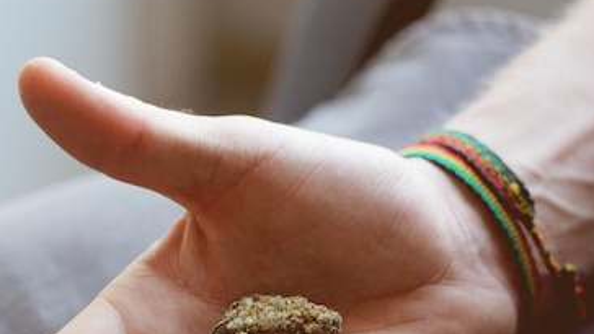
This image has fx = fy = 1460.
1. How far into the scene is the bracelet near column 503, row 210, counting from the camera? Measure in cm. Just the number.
42.1
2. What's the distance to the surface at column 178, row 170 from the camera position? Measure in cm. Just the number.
36.9
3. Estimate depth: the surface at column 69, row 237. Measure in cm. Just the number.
43.4
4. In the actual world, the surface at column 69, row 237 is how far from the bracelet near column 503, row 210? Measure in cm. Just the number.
12.7
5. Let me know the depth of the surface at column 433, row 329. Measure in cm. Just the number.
40.1
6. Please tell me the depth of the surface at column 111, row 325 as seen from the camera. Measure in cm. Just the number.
37.1
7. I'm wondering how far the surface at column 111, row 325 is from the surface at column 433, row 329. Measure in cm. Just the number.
9.1
